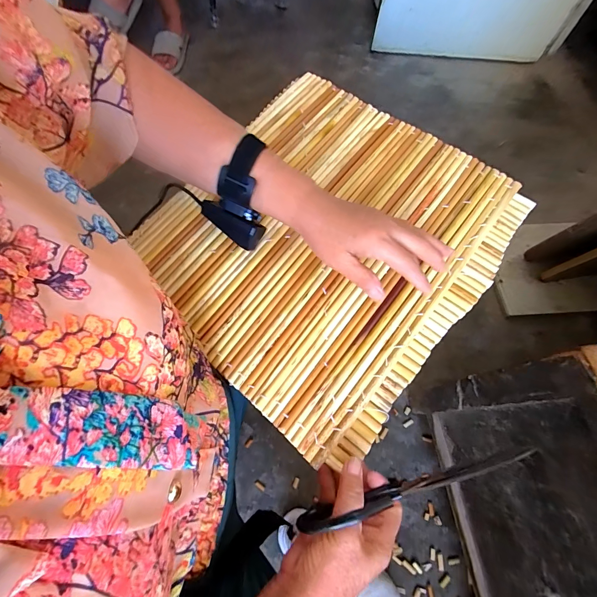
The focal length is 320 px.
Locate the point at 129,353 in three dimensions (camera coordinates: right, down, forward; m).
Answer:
(-0.094, 0.030, 0.178)

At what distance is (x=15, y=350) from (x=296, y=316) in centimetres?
24.8

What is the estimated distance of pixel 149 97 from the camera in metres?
0.27

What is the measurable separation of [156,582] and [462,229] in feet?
1.35

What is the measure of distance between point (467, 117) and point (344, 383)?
1.46 metres

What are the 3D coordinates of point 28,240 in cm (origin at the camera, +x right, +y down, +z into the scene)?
(-13.3, -2.8, 15.7)

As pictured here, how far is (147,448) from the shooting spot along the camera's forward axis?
17.1 cm

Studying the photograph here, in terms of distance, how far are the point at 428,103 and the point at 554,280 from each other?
37.27 inches

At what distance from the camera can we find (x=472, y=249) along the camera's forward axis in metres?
0.37

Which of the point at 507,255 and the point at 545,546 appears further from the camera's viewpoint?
the point at 507,255

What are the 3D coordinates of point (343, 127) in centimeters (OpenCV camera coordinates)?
(6.3, -23.8, 44.6)

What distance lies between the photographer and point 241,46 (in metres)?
1.42

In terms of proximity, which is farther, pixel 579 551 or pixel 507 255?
pixel 507 255

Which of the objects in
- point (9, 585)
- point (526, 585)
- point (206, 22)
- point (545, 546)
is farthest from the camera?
point (206, 22)

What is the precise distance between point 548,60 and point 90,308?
2.15m

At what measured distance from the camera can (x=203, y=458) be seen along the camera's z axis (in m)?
0.23

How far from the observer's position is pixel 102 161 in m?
0.30

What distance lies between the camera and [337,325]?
34.9cm

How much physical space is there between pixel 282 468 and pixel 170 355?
607 millimetres

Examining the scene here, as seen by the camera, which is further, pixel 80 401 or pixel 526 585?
pixel 526 585

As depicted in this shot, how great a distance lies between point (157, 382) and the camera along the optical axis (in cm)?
18.9

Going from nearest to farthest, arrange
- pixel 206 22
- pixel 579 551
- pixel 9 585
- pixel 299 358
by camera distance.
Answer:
1. pixel 9 585
2. pixel 299 358
3. pixel 579 551
4. pixel 206 22

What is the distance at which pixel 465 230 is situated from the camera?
38.1 centimetres
